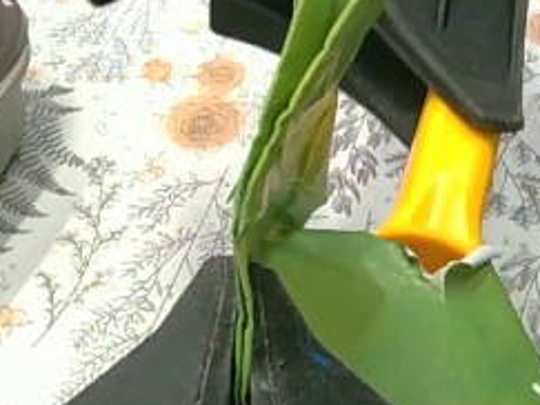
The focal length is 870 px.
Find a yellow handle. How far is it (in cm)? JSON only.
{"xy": [434, 223], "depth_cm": 22.1}
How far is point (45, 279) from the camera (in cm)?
41.8
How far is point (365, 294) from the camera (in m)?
0.178
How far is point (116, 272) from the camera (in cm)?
41.6
